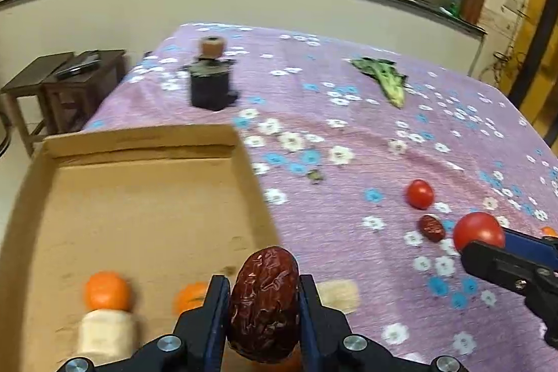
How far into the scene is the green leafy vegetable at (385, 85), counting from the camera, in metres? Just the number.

0.486

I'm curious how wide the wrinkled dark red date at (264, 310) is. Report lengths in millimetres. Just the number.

24

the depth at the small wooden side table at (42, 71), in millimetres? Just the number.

1080

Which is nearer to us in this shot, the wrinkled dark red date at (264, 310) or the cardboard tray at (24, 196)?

wrinkled dark red date

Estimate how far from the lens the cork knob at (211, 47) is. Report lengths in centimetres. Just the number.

34.8

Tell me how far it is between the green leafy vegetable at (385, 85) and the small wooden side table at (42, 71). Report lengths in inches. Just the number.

56.1

